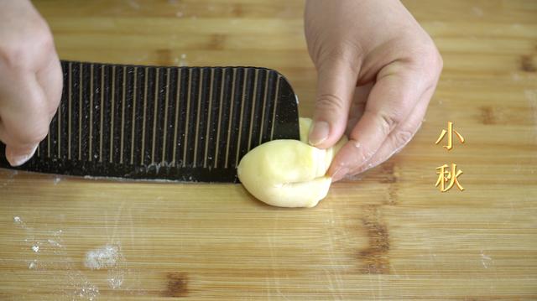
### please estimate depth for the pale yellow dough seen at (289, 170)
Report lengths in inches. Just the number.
21.4

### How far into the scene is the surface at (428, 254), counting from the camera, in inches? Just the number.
21.3

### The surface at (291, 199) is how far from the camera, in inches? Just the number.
21.6

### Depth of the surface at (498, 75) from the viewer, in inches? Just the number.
24.7

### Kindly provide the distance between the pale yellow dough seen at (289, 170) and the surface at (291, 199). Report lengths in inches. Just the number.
0.7

